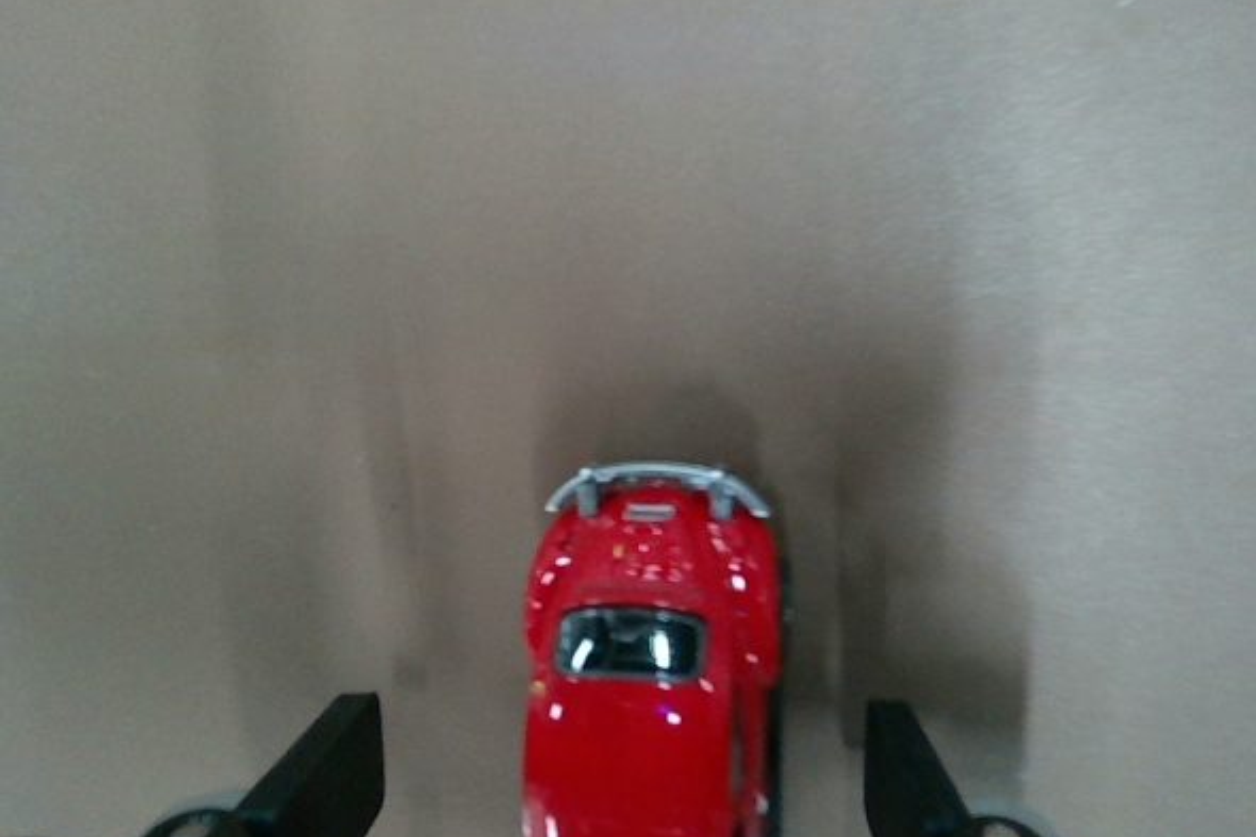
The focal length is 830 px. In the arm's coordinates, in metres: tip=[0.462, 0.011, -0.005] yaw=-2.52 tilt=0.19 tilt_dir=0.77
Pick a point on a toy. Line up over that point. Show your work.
Toy: at (654, 578)
Where the gripper would land: (632, 720)
Gap right in the image ≈ 0.011 m
Gap up in the image ≈ 0.040 m
Image right, in the arm's axes = (cos(yaw), sin(yaw)) = (cos(-2.52), sin(-2.52)) = (-0.813, -0.582)
Image up, in the arm's axes = (-sin(yaw), cos(yaw)) = (0.582, -0.813)
Move = gap right × image right + gap up × image up = 0.011 × (-0.813, -0.582) + 0.040 × (0.582, -0.813) = (0.014, -0.039) m
New position = tip + move = (0.462, 0.011) + (0.014, -0.039) = (0.476, -0.028) m
Distance to move = √(0.014² + (-0.039)²) = 0.041 m
Lined up already (within 0.02 m)? 0.041 ≥ 0.02, so no
